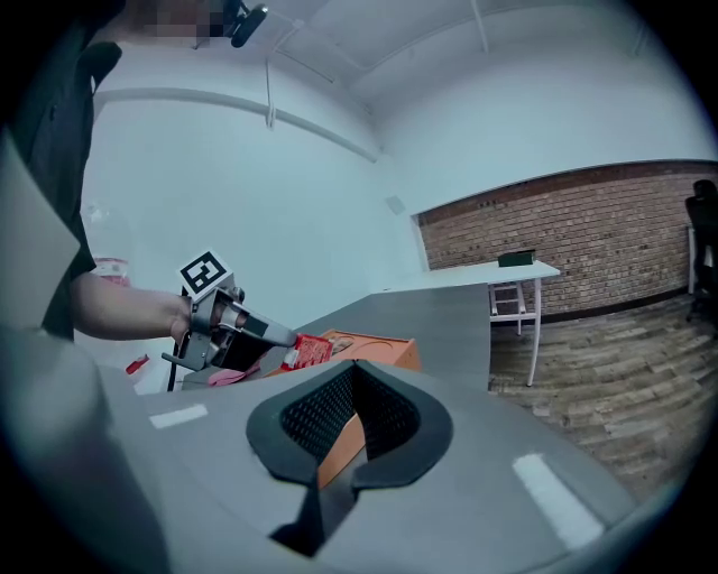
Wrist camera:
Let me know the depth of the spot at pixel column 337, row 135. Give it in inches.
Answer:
45.1in
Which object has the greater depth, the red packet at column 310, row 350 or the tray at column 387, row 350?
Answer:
The tray
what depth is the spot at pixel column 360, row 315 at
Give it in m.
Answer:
0.793m
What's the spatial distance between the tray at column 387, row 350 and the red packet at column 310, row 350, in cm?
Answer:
14.6cm
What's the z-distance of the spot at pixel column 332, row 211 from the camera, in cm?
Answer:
108.6cm
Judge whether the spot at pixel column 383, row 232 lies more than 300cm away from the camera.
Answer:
No
